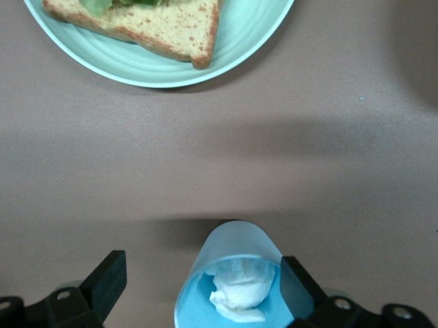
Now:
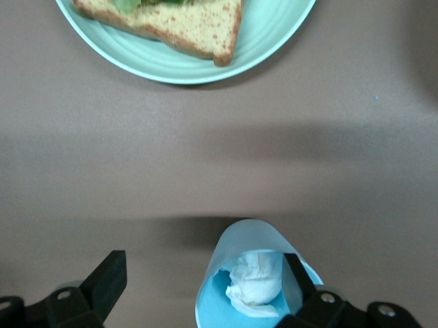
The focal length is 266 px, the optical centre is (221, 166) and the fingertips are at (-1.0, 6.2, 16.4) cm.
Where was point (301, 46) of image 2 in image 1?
[283, 46]
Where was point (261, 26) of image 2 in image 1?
[240, 27]
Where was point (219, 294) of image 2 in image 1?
[203, 300]
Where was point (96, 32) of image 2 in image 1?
[71, 35]
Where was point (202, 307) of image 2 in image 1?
[184, 313]
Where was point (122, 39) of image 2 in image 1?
[98, 42]
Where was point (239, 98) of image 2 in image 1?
[220, 100]
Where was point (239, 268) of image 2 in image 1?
[223, 272]
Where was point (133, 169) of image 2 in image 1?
[114, 174]
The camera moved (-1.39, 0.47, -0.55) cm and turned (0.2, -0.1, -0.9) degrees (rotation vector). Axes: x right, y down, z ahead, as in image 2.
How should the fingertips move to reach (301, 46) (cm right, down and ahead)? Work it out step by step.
In image 1: (283, 46)
Lens distortion: small
With the camera's turn undone = (283, 46) rotated by (-0.2, 0.1, 0.9) degrees = (285, 48)
Disparity in x = 285 - 301 = -16 px
Pixels from centre = 285 - 221 = 64 px
Depth = (focal length * move right - pixels from centre * move ahead) / disparity = (266 * (-1.39) - 64 * (-0.55)) / (-16) = (-369.74 - (-35.2)) / (-16) = -334.54 / (-16) = 20.9 cm
Right of the camera: about 6.4 cm
Down from the camera: about -9.6 cm
From the fingertips = (right, down, depth) - fingertips = (6.4, -9.6, 20.9) - (-1.0, 6.2, 16.4) = (7.4, -15.8, 4.5) cm
Between the fingers? no
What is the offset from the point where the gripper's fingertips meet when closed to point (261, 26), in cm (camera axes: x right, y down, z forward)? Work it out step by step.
In image 1: (240, 27)
Lens distortion: small
With the camera's turn undone = (240, 27) rotated by (-0.2, 0.1, 0.9) degrees = (243, 28)
Disparity in x = 243 - 261 = -18 px
Pixels from centre = 243 - 221 = 22 px
Depth = (focal length * move right - pixels from centre * move ahead) / disparity = (266 * (-1.39) - 22 * (-0.55)) / (-18) = (-369.74 - (-12.1)) / (-18) = -357.64 / (-18) = 19.9 cm
Right of the camera = (x - centre x) * depth / focal length = (261 - 221) * 19.9 / 266 = 3.0 cm
Down from the camera = (y - centre y) * depth / focal length = (26 - 166) * 19.9 / 266 = -10.5 cm
From the fingertips = (right, down, depth) - fingertips = (3.0, -10.5, 19.9) - (-1.0, 6.2, 16.4) = (4.0, -16.7, 3.5) cm
Between the fingers? no
